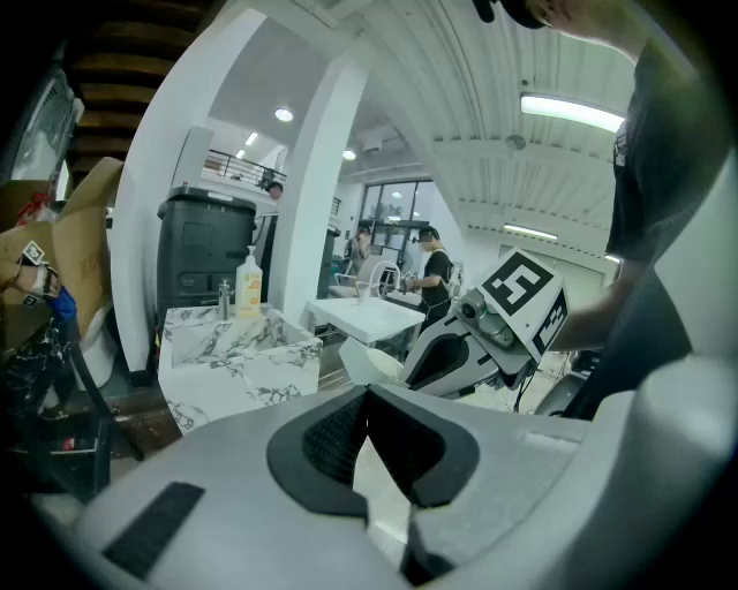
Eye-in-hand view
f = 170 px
[INFO] depth to point (459, 335) (feet): 0.6
[INFO] point (247, 293)/point (360, 220) farther from lens: point (360, 220)
[INFO] depth of point (385, 295) (feet): 6.6
[INFO] closest between point (441, 140) and point (347, 441): point (347, 441)
